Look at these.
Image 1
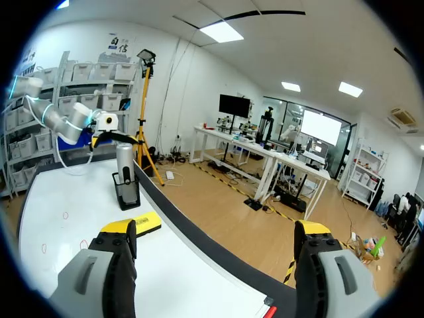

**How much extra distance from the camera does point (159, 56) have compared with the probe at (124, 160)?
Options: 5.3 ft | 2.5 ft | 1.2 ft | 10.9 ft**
5.3 ft

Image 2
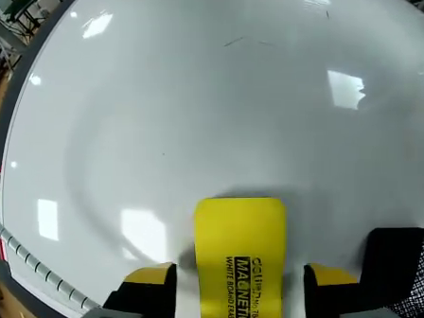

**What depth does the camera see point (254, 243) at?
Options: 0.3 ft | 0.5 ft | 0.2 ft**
0.3 ft

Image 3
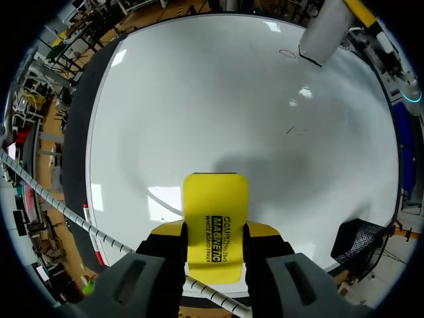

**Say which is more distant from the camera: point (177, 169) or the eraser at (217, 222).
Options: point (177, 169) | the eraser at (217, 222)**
point (177, 169)

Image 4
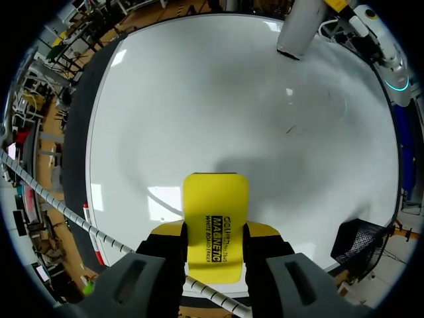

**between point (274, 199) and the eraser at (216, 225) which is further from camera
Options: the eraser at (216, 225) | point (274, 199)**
point (274, 199)

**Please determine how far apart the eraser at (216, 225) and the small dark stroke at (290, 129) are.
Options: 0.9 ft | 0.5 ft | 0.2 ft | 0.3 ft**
0.5 ft

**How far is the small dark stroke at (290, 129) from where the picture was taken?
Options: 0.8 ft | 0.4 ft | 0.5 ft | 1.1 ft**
0.5 ft

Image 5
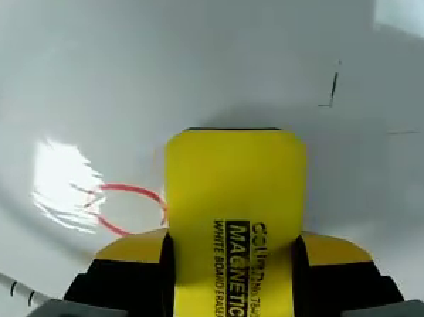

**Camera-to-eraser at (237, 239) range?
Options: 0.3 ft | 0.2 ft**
0.3 ft

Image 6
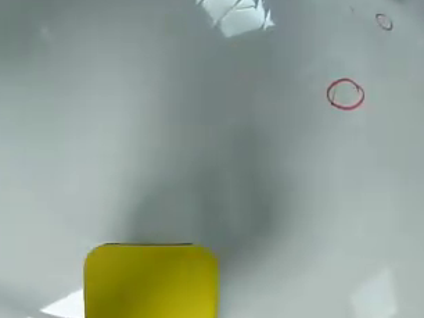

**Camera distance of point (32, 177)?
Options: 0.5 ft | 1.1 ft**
0.5 ft

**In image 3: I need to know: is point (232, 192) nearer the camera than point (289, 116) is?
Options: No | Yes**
Yes

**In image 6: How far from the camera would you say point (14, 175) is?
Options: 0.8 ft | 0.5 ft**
0.5 ft

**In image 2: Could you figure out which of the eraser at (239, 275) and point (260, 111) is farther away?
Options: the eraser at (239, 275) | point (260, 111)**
point (260, 111)

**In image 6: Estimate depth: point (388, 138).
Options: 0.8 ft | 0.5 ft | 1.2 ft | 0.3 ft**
0.8 ft

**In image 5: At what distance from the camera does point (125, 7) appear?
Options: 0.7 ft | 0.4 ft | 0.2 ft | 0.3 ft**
0.4 ft

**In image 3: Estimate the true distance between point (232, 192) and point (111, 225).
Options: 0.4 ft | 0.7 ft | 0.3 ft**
0.7 ft

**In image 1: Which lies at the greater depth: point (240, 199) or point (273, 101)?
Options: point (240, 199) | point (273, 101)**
point (273, 101)

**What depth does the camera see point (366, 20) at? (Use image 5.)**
0.4 ft

